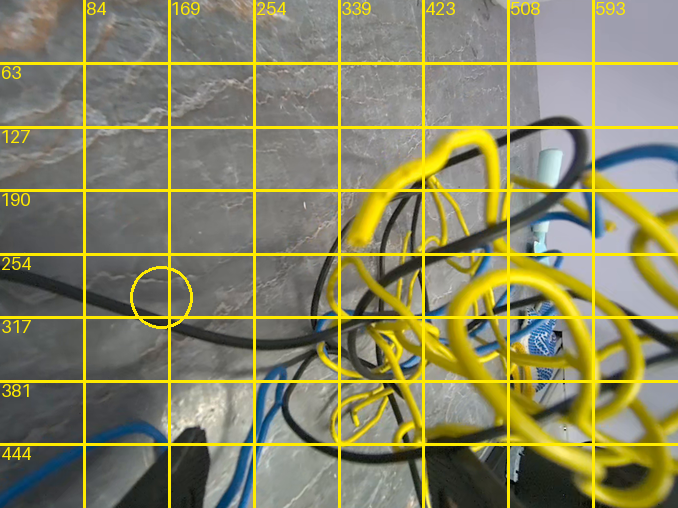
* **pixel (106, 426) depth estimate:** 3.7 inches.
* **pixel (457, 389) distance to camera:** 11.0 inches.
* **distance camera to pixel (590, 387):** 2.9 inches.
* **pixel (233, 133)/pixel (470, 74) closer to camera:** Pixel (233, 133).
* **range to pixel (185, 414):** 4.4 inches.
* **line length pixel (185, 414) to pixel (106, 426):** 1.0 inches.
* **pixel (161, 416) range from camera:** 4.1 inches.
